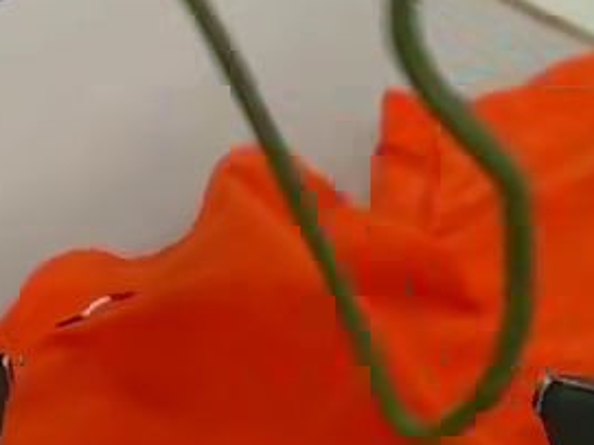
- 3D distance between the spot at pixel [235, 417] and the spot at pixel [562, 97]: 8 inches
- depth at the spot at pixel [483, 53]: 17 inches
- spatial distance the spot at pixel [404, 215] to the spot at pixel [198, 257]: 3 inches
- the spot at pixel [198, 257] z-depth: 12 inches
